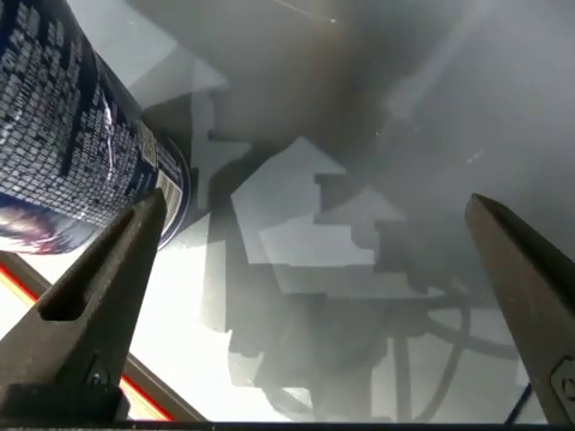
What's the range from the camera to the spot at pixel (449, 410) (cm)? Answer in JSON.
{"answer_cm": 17.5}
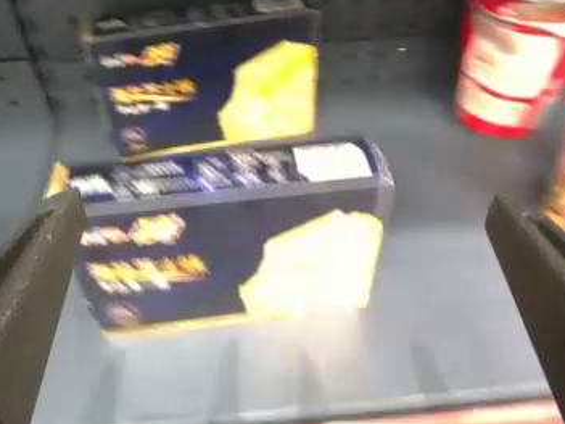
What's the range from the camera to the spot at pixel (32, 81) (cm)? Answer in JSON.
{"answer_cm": 44.1}
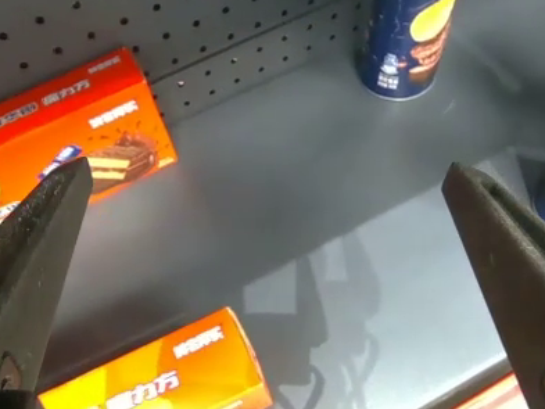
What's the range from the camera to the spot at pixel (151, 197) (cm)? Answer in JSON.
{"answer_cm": 37.0}
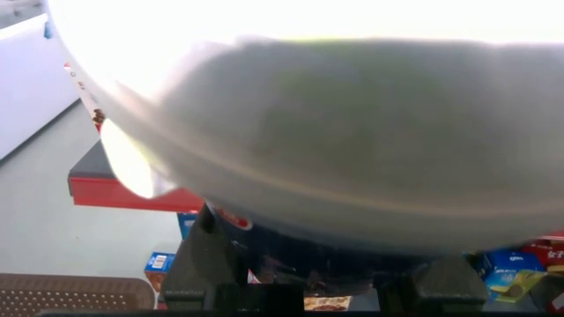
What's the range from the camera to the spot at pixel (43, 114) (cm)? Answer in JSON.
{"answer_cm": 164.9}
